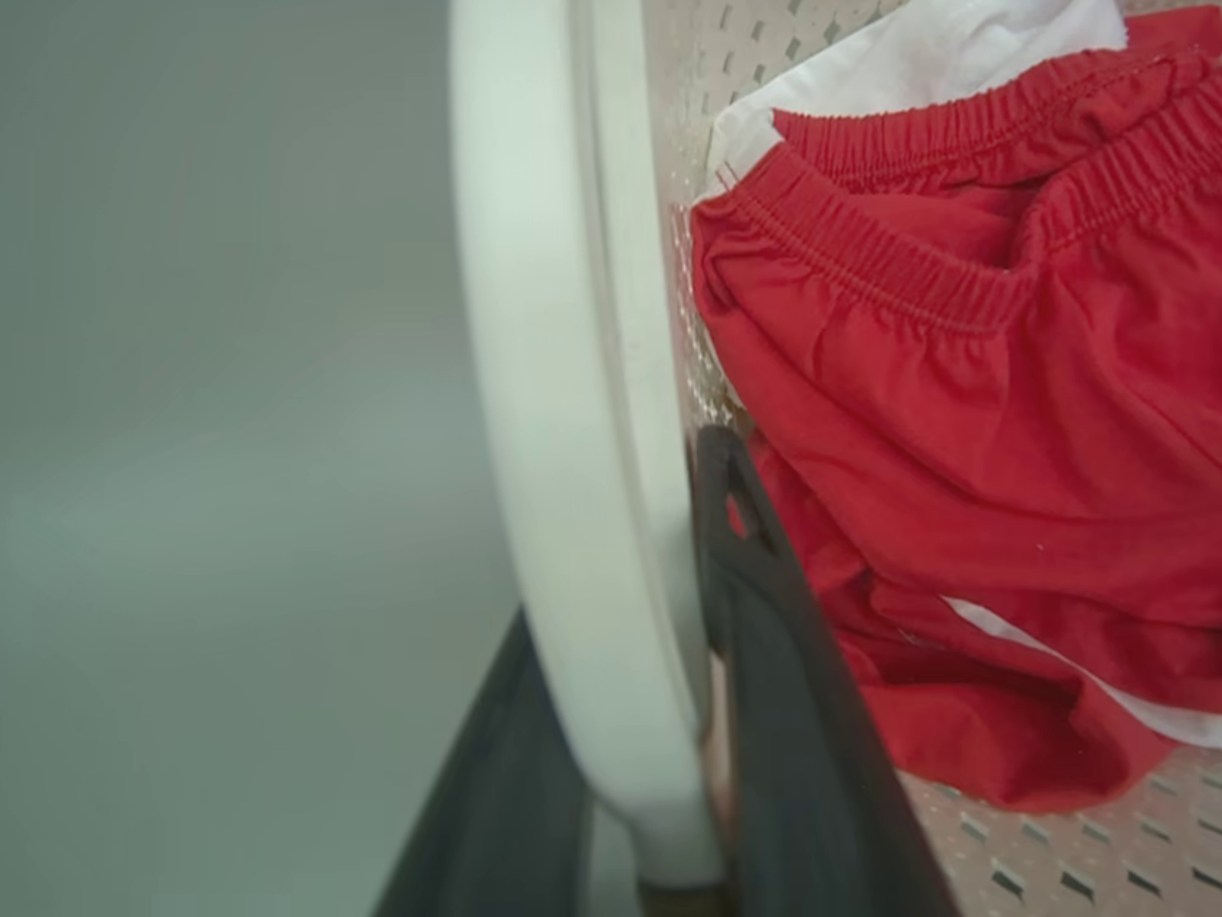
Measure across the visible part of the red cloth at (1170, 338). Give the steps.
Actual size: about 18.3 cm
Opposite edges: (1134, 16), (1217, 749)
Apparent size = sqrt((1217 - 1134)^2 + (749 - 16)^2) = 738 px
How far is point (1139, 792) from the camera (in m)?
0.16
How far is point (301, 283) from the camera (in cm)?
36.5
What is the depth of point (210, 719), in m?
0.32
